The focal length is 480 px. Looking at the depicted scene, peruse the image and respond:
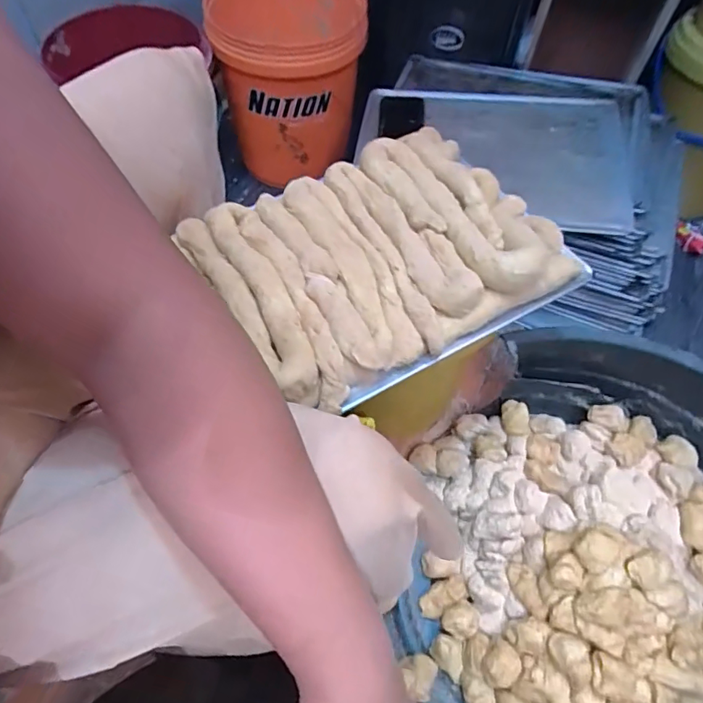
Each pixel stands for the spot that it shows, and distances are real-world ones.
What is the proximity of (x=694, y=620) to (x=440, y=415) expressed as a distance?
41.0cm

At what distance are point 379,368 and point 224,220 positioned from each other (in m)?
0.268

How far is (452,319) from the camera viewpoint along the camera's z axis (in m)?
0.521

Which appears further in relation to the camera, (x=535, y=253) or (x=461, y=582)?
(x=461, y=582)

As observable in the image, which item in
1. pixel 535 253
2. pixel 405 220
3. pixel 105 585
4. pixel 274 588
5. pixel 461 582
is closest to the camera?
pixel 274 588

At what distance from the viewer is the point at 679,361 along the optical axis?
0.637 metres

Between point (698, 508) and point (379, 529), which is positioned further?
point (698, 508)

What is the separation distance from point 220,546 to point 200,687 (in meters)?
0.523

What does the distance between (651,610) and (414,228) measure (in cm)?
52.6

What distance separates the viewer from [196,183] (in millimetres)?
605

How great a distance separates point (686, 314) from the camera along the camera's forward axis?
3.005ft

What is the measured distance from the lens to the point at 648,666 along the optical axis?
1.779 feet

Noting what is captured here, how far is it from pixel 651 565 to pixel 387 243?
0.488 metres

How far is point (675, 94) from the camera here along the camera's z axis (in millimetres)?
868

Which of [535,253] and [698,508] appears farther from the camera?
[698,508]

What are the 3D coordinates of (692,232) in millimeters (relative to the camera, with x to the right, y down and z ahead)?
(663, -231, 974)

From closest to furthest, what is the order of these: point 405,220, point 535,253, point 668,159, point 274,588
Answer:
1. point 274,588
2. point 535,253
3. point 405,220
4. point 668,159

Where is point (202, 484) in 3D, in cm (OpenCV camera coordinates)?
(-7.1, 6.3, 22.7)

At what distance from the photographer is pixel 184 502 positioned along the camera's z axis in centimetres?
23.2

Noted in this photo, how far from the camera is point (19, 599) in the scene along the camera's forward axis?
0.920 feet

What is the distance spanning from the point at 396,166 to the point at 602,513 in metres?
0.518

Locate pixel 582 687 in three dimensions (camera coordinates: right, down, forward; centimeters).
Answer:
(25.9, 37.8, 53.4)

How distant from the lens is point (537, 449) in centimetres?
70.6
